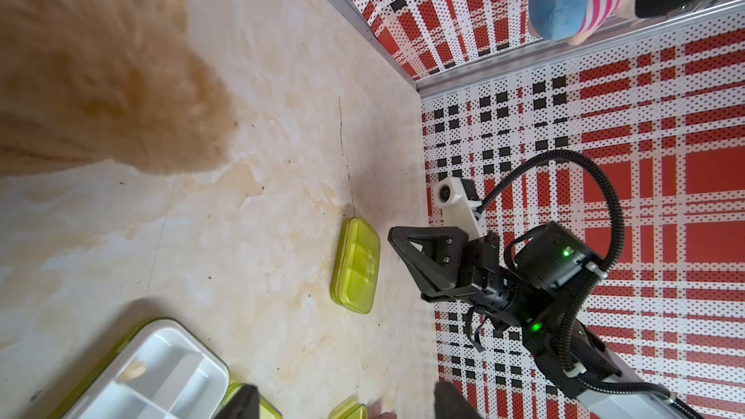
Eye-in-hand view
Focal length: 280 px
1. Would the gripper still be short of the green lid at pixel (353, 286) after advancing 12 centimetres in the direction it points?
yes
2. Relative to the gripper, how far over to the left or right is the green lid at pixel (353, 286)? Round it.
right by 1 centimetre
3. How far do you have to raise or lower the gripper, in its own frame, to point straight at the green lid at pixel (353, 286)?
down by 9.7 centimetres
